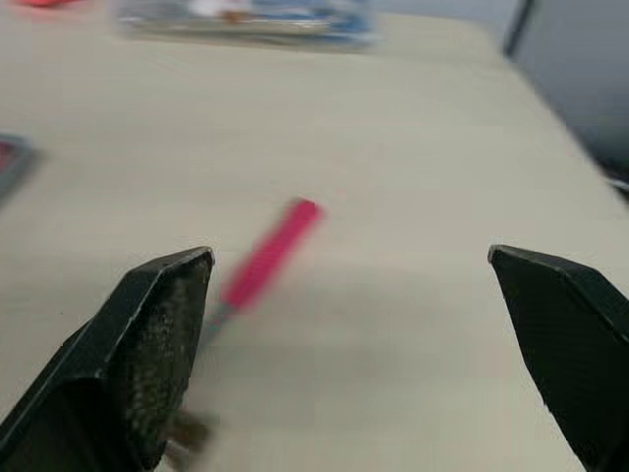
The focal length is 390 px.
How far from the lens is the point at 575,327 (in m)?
0.068

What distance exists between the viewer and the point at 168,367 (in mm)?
71

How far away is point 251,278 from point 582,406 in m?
0.191

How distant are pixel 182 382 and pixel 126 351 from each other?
0.022 m

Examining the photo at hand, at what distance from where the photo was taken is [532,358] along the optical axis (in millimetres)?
82

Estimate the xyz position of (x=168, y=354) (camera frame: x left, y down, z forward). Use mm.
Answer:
(27, 22, 71)

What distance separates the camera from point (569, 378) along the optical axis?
0.229 ft

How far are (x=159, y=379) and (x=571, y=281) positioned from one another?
0.077m

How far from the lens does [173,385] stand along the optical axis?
73 mm

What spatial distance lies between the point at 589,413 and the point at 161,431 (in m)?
0.075

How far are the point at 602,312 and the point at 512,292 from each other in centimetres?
2.8

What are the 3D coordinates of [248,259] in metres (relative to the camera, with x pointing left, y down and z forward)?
(0.043, 0.016, 0.250)

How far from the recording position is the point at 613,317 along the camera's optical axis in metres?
0.061

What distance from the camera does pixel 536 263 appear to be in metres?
0.081

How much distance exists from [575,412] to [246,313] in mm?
176

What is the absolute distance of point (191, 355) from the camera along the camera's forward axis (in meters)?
0.083

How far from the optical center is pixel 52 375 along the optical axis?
0.054 metres

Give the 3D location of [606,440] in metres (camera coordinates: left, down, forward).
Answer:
(-0.048, 0.034, 0.062)
